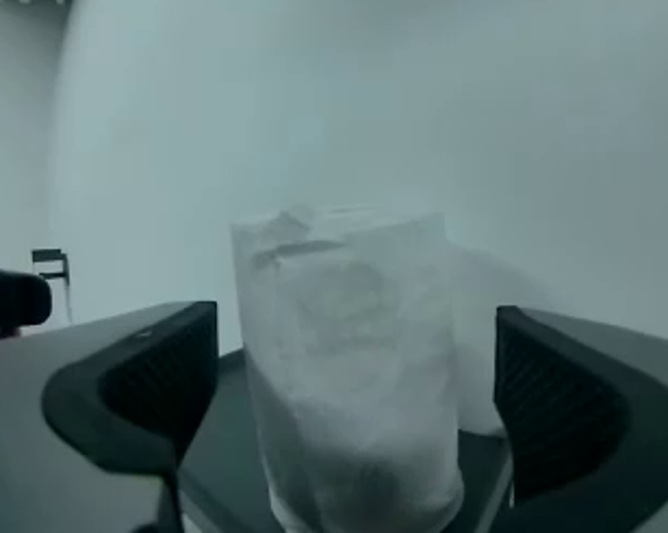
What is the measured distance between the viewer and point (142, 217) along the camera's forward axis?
361 mm

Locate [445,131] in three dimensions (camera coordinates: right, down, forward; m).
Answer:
(0.047, -0.055, 0.124)

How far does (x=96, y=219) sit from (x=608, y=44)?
710mm

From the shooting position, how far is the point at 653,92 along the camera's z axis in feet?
0.233

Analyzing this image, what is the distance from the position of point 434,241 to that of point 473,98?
6.3 cm

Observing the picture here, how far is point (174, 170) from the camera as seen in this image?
0.291 meters

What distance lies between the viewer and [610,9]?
0.069m

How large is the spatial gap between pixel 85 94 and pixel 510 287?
0.956m

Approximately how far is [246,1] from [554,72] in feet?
0.754

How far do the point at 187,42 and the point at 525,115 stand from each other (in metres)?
0.316

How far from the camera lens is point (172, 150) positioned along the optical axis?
11.41 inches

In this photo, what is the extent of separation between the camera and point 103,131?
19.25 inches

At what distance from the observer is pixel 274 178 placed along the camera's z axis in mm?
198

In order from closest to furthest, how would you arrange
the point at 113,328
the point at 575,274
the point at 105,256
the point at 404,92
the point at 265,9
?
the point at 113,328, the point at 575,274, the point at 404,92, the point at 265,9, the point at 105,256

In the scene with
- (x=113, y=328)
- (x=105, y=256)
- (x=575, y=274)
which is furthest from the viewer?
(x=105, y=256)

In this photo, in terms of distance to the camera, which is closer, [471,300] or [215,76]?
[471,300]

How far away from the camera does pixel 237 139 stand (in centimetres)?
21.8

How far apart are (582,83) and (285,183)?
161mm

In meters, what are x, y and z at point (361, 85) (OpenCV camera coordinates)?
(0.013, -0.089, 0.145)

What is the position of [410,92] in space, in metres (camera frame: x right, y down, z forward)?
(0.035, -0.077, 0.129)

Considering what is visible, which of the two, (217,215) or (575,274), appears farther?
(217,215)

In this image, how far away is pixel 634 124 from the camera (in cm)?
7.9

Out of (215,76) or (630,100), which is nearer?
(630,100)
